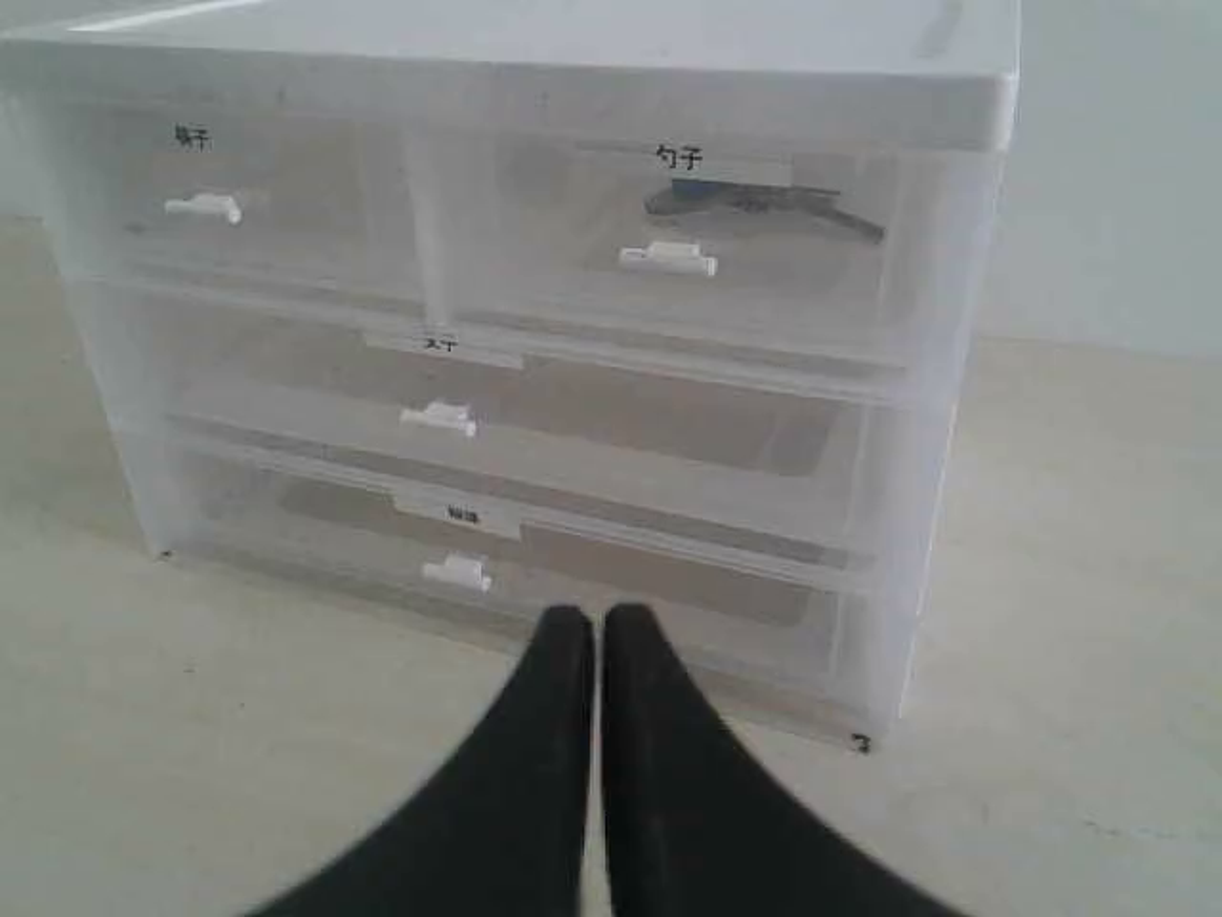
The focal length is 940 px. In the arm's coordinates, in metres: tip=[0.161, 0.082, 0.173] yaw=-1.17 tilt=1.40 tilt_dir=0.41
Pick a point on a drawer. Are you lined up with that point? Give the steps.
Drawer: at (573, 239)
Going straight down, the gripper lands: below the picture
Error right in the picture: about -0.009 m
Error up in the picture: about 0.211 m
Picture right, in the arm's axes = (cos(yaw), sin(yaw)) = (cos(-1.17), sin(-1.17)) = (0.390, -0.921)
Picture up, in the arm's axes = (-sin(yaw), cos(yaw)) = (0.921, 0.390)
Move = error right * picture right + error up * picture up = -0.009 * (0.390, -0.921) + 0.211 * (0.921, 0.390) = (0.191, 0.091) m
Target = tip + move = (0.161, 0.082) + (0.191, 0.091) = (0.352, 0.173) m
Length of the move = sqrt(0.191^2 + 0.091^2) = 0.212 m
Lined up (within 0.02 m)? 0.212 >= 0.02, so no
